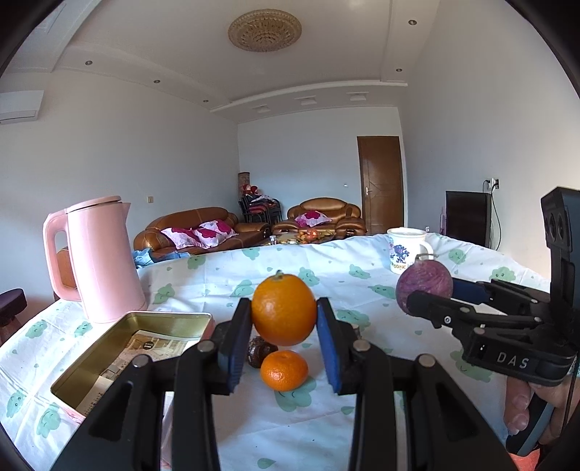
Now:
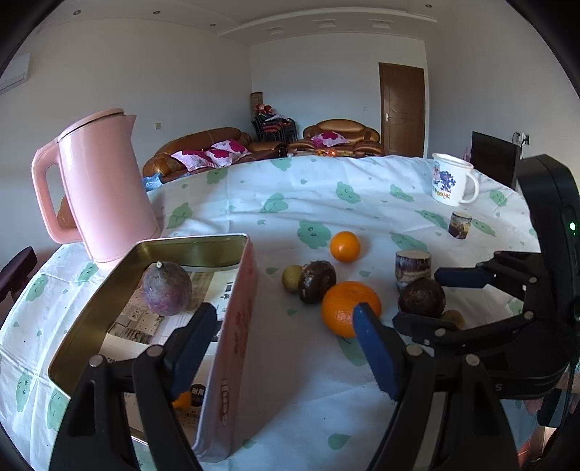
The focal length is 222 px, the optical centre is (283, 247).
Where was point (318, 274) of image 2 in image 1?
[259, 345]
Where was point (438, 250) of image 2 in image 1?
[381, 320]
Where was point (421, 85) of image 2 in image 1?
[397, 153]
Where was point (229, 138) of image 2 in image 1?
[216, 218]
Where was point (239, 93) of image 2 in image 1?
[226, 172]
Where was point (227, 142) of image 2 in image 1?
[215, 222]
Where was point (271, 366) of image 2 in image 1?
[221, 408]
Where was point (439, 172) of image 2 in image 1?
[393, 246]
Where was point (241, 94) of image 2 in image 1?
[228, 173]
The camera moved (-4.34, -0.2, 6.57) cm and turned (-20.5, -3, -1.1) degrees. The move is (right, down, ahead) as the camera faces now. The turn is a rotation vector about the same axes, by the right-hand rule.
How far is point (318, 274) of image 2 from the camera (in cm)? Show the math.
In image 1: (259, 345)
Lens distortion: too large to triangulate
Depth by eye: about 18.0 cm
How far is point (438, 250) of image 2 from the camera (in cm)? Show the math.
In image 1: (381, 320)
Lens distortion: too large to triangulate
Depth by eye: about 23.9 cm
